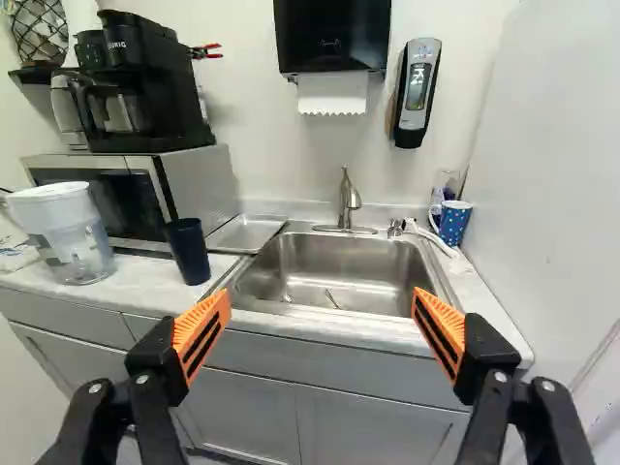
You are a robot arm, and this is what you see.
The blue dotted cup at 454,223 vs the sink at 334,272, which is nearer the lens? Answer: blue dotted cup
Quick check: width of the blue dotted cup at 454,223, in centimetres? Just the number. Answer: 7.8
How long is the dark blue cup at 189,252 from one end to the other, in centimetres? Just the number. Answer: 18.0
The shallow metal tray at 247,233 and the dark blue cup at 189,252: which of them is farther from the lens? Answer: shallow metal tray
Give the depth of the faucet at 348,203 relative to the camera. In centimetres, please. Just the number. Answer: 69.7
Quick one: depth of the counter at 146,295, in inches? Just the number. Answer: 23.0
